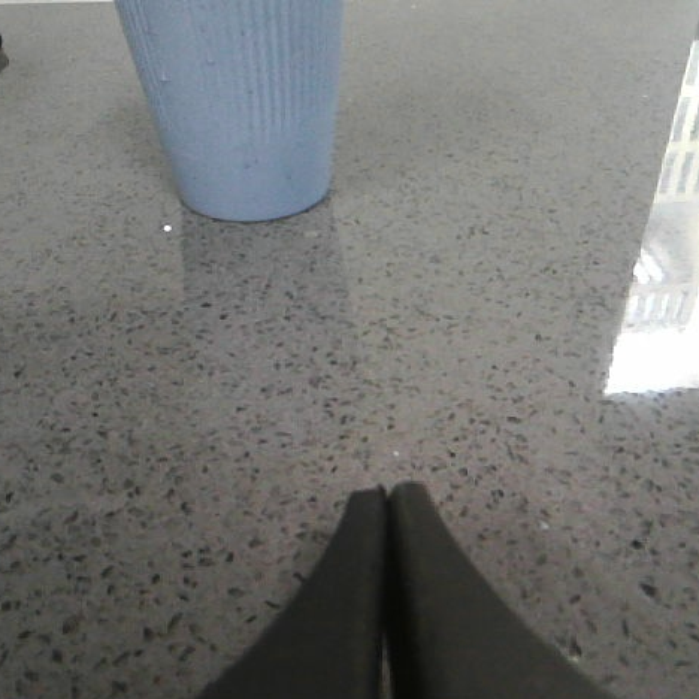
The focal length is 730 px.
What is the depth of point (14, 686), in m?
0.13
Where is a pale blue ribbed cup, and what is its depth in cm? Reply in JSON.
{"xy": [233, 97], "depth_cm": 22.8}
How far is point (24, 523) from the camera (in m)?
0.16
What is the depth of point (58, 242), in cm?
24.9
